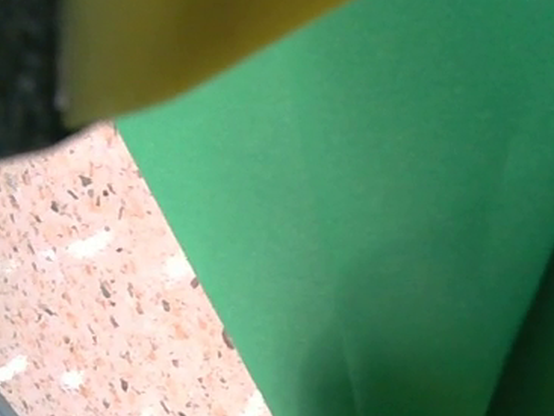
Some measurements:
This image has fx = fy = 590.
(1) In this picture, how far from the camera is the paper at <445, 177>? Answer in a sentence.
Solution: In camera coordinates, the paper at <445, 177> has a depth of 6.7 cm.
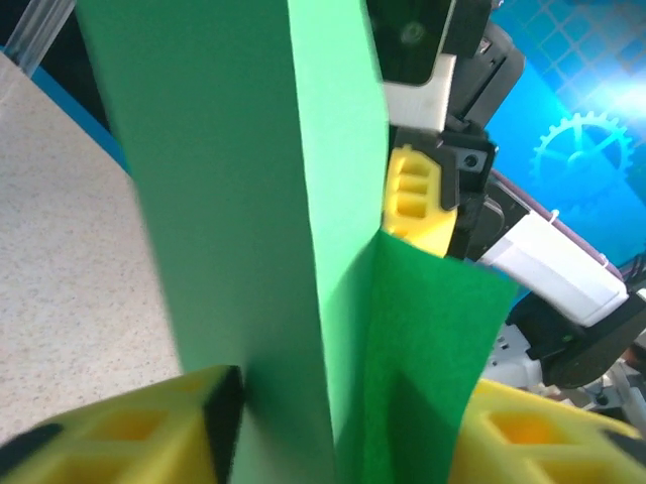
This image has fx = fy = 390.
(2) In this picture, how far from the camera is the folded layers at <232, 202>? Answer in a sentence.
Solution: In camera coordinates, the folded layers at <232, 202> has a depth of 7.6 cm.
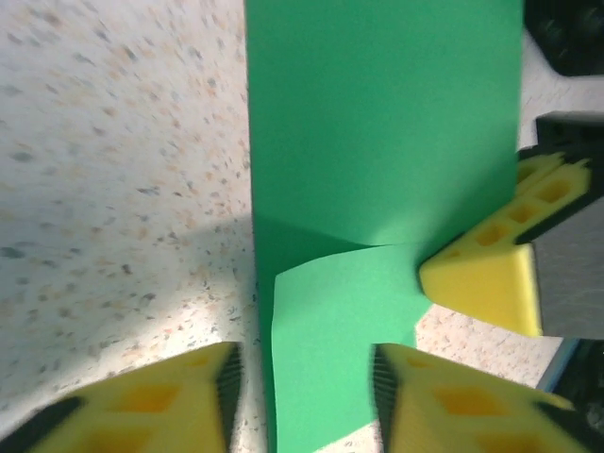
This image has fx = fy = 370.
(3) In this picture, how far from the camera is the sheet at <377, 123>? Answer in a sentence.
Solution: In camera coordinates, the sheet at <377, 123> has a depth of 13.8 cm.
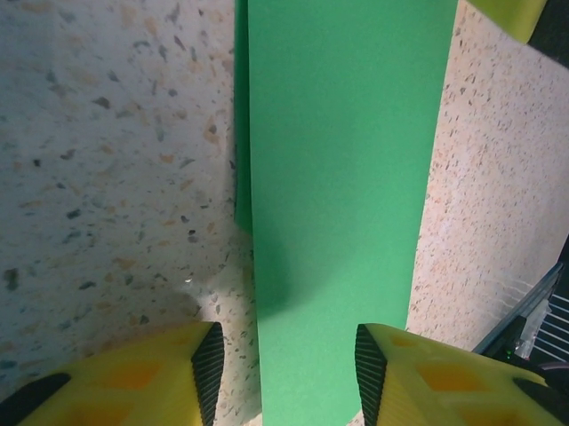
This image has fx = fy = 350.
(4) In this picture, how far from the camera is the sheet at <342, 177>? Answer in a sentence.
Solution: In camera coordinates, the sheet at <342, 177> has a depth of 11.4 cm.
